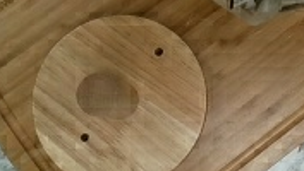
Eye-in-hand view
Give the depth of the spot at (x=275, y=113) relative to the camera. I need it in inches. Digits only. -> 17.6
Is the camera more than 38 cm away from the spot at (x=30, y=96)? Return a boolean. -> True
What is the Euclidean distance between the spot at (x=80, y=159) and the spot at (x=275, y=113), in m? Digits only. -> 0.166
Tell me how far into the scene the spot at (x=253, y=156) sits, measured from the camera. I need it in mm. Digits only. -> 452
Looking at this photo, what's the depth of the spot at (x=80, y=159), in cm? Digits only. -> 44.2
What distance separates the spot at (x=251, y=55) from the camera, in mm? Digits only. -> 452
